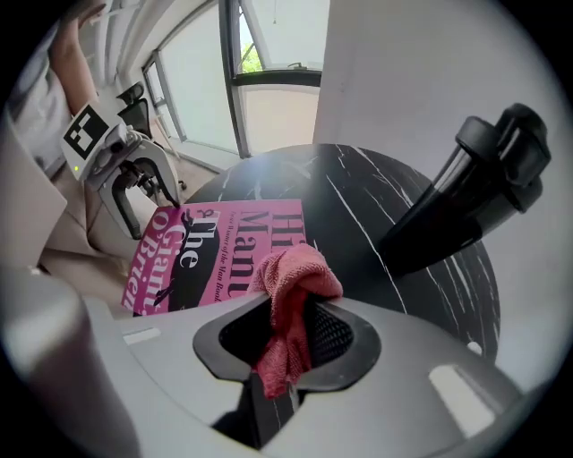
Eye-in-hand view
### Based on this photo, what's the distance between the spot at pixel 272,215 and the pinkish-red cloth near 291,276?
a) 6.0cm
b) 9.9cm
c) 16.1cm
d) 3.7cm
b

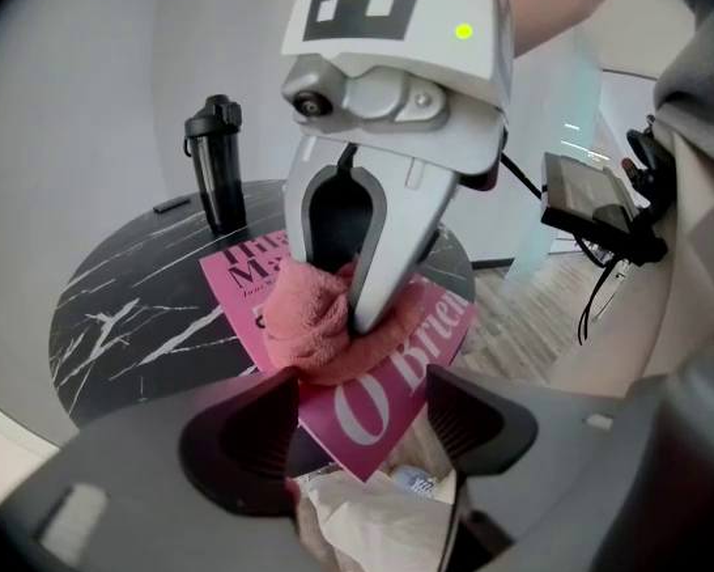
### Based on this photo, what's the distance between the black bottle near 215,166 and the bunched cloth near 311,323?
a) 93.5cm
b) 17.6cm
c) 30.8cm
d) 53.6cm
c

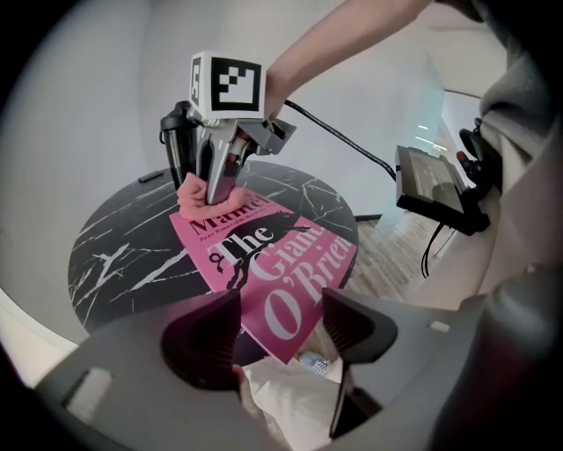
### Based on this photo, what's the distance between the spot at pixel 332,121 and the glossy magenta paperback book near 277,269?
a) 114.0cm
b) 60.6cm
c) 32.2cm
a

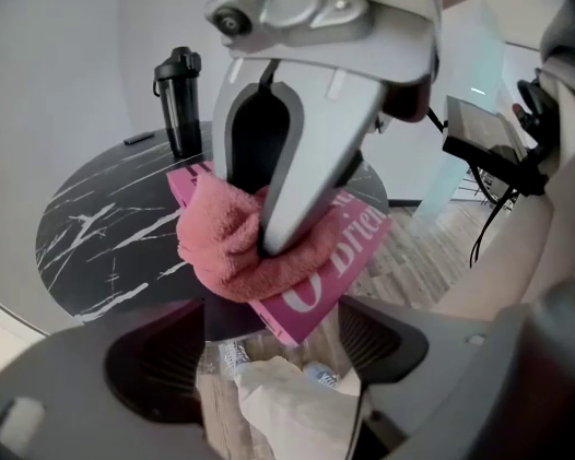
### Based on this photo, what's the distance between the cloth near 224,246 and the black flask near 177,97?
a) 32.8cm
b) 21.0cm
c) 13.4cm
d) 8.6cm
a

